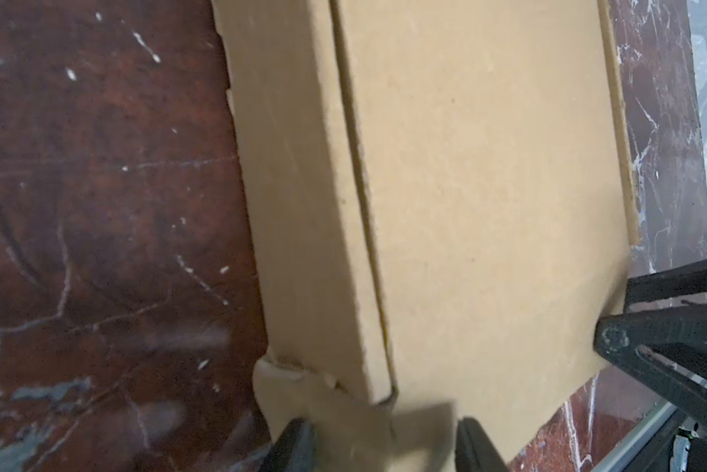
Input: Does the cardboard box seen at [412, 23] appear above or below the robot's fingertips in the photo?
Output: The cardboard box seen at [412, 23] appears above the robot's fingertips in the photo.
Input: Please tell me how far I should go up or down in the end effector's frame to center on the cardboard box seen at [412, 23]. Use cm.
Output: It's 8.2 centimetres up in the gripper's frame.
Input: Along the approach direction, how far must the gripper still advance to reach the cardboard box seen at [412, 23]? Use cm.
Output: Still 4.4 centimetres.
